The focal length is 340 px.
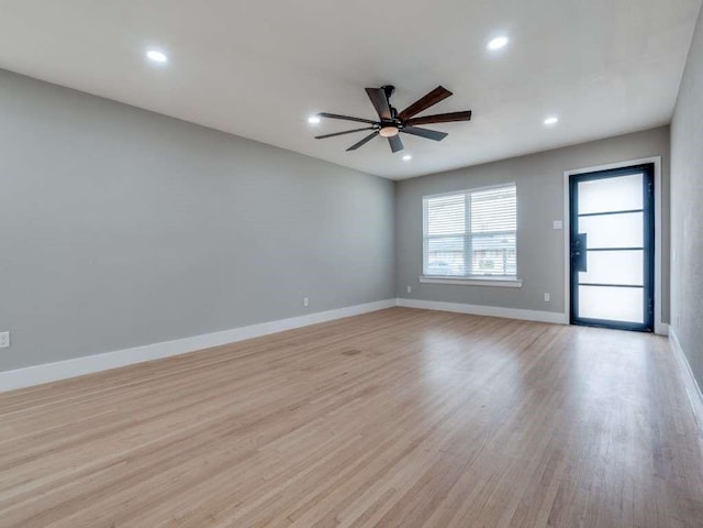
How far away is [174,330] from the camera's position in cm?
398

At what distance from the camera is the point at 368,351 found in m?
3.99

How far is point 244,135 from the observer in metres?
4.62

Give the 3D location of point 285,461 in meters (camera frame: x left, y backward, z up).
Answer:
(0.36, -1.85, -1.06)

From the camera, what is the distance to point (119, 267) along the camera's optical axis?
11.7ft

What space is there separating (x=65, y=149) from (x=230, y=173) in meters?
1.70

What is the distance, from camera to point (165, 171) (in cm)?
394

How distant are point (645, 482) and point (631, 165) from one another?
4.64 meters

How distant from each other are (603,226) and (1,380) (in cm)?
715

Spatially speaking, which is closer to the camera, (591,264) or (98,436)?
(98,436)

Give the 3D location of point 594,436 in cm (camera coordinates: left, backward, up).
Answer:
(-147, -208, -104)

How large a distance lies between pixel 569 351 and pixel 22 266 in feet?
18.1

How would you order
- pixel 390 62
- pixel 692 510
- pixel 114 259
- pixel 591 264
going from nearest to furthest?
pixel 692 510
pixel 390 62
pixel 114 259
pixel 591 264

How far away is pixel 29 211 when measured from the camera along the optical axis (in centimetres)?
307

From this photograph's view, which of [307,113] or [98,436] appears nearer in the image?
[98,436]

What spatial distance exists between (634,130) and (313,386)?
529 centimetres

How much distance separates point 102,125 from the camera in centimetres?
348

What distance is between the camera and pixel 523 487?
5.29ft

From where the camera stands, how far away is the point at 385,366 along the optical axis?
3.43 metres

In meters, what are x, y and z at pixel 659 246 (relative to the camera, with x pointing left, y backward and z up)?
(-4.04, -4.51, 0.22)

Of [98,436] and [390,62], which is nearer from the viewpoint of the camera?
[98,436]

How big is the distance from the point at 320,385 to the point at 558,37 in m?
3.34

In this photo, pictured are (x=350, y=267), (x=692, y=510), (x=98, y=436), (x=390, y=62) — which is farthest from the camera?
(x=350, y=267)
